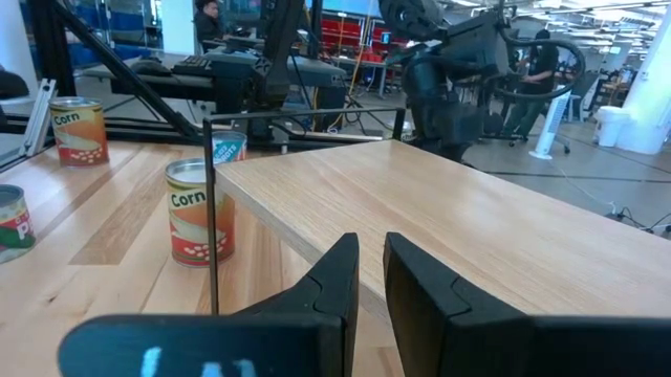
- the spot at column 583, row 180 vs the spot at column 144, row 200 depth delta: 365.8 cm
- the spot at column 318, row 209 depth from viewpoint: 18.5 cm
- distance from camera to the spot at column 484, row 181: 26.3 cm
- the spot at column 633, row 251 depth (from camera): 18.7 cm
